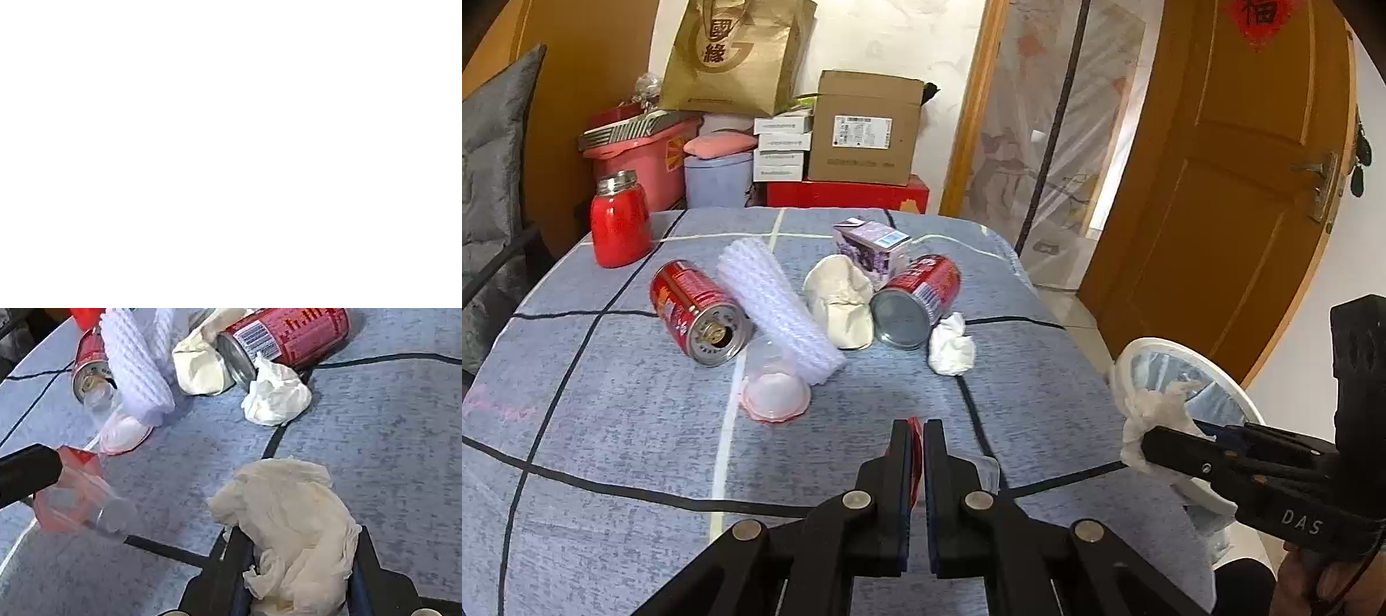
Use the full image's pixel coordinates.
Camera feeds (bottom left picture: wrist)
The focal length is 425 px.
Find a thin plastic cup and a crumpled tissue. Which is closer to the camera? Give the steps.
Thin plastic cup: at (73, 500), depth ≈ 19.2 cm
Crumpled tissue: at (289, 524), depth ≈ 10.7 cm
Comparison: 10.7 < 19.2
Closer to the camera: crumpled tissue
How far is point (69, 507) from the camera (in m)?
0.191
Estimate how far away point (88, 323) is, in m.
0.509
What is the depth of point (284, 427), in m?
0.261
